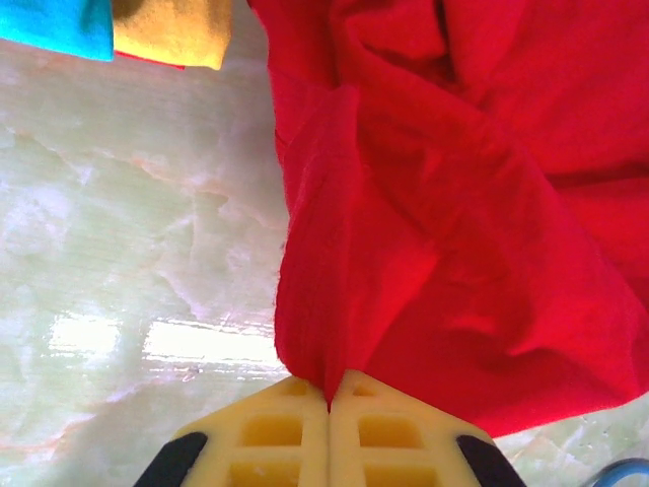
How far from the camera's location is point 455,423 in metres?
0.067

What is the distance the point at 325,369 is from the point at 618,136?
0.258 m

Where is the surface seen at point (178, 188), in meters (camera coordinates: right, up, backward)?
(-0.068, 0.026, -0.186)

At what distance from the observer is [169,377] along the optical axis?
20.3cm

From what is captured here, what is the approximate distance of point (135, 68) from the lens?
17.0 cm

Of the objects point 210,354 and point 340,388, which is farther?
point 210,354

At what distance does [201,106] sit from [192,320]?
0.341 ft

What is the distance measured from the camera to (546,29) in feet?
0.695

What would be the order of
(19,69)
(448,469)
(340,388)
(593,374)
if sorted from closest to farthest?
1. (448,469)
2. (340,388)
3. (19,69)
4. (593,374)

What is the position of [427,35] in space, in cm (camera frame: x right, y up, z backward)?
(4.9, 9.9, -18.8)

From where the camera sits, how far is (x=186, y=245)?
192 millimetres

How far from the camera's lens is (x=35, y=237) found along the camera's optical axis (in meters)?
0.171

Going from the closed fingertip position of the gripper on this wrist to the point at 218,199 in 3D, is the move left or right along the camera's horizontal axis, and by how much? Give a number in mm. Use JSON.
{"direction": "left", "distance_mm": 52}

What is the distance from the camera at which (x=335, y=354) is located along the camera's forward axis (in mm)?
81

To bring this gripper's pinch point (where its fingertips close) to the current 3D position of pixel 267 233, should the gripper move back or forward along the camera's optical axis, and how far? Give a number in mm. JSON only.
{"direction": "forward", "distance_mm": 109}

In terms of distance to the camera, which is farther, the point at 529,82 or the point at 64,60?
the point at 529,82

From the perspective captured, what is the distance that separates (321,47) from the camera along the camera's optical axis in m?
0.170

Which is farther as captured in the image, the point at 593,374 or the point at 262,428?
the point at 593,374

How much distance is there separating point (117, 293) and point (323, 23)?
0.155m

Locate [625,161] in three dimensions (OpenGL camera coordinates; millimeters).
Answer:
(190, 51, -250)

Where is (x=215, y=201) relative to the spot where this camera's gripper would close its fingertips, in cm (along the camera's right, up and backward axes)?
(-5.4, 5.0, -9.7)

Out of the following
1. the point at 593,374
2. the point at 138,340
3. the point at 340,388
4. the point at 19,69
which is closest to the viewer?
the point at 340,388

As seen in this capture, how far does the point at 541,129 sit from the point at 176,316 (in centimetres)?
22.7

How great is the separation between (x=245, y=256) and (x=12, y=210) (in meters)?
0.101

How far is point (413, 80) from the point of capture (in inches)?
7.20

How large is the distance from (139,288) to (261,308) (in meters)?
0.060

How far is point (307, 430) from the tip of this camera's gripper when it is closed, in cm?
3.0
